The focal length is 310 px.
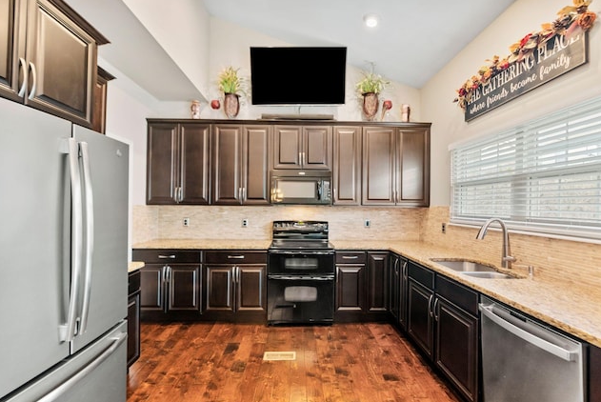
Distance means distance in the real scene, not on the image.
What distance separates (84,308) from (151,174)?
2707 millimetres

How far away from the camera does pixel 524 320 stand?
1548 mm

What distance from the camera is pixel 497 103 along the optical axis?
2.60 meters

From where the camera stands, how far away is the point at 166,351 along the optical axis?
285cm

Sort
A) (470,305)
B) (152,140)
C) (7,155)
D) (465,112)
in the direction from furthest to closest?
(152,140), (465,112), (470,305), (7,155)

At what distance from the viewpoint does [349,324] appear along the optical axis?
139 inches

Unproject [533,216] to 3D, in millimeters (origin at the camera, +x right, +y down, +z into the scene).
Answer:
(1720, 116, 2284)

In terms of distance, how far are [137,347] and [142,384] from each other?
0.27m

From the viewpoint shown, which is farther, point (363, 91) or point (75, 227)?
point (363, 91)

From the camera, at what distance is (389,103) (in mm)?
3930

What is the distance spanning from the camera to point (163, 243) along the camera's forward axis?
3.69 meters

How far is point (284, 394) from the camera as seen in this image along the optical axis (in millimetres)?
2211

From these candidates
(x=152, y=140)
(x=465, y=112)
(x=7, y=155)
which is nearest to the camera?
(x=7, y=155)

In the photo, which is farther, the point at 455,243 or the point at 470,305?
the point at 455,243

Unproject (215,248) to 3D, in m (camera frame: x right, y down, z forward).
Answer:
(-0.95, 0.53, 3.50)

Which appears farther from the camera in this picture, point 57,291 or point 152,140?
point 152,140

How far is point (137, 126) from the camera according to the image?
3.52 meters

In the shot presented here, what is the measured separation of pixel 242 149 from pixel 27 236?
279 centimetres

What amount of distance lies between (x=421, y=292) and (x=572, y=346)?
1.46 meters

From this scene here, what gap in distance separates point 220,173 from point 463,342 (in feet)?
9.70

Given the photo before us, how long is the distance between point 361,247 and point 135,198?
264cm

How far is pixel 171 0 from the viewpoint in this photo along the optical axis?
2.74 m

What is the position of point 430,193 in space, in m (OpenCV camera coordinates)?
(1.63, -0.09, 3.91)
